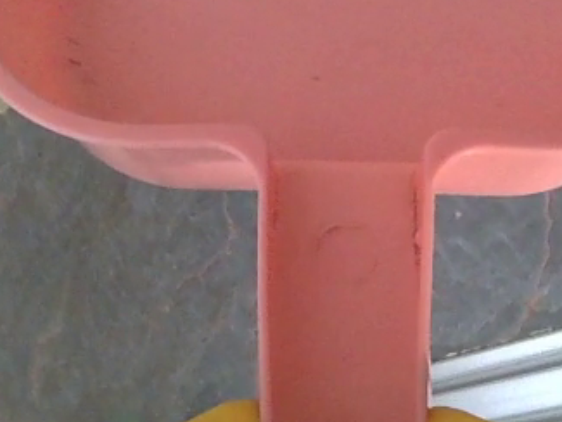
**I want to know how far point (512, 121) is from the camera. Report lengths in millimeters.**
133

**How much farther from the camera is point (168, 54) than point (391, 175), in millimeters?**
48

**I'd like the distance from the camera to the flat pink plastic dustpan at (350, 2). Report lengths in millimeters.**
144

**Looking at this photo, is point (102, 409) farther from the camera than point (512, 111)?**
Yes.

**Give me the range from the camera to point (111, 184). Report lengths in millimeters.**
598

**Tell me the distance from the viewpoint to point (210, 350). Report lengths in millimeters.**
548

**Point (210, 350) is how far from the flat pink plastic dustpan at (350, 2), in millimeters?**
438

